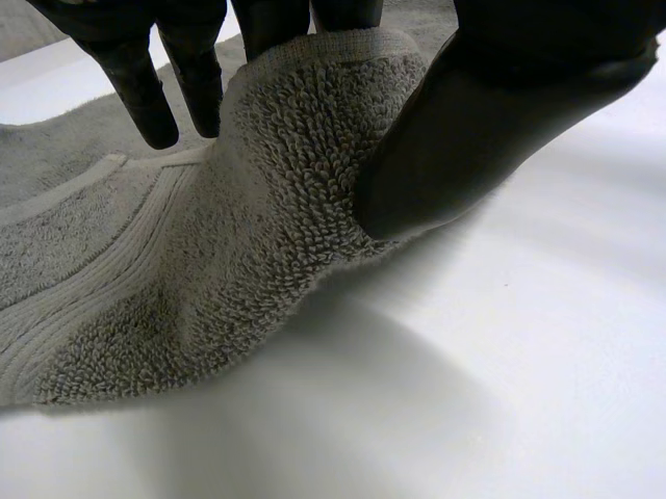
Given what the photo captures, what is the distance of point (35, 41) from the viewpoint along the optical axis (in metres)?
0.584

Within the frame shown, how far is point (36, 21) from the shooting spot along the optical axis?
1.896ft
